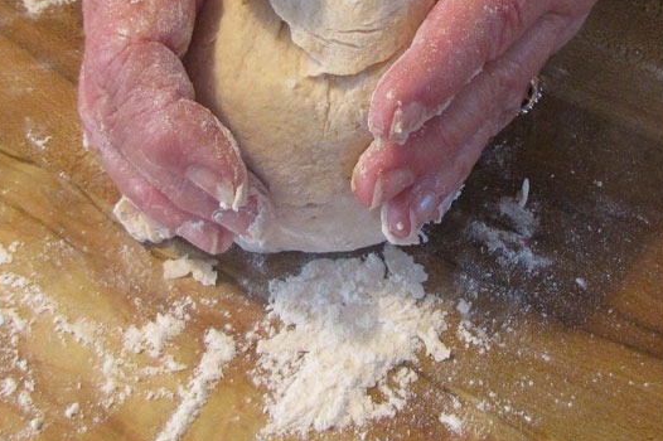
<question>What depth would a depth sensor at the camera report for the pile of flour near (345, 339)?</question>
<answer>0.450 meters.</answer>
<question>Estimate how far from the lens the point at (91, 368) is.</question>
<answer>0.442 meters.</answer>
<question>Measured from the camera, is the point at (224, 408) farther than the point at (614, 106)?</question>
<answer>No.</answer>
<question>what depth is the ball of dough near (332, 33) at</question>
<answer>0.412 meters.</answer>
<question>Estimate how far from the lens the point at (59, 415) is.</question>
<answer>0.432 meters.</answer>
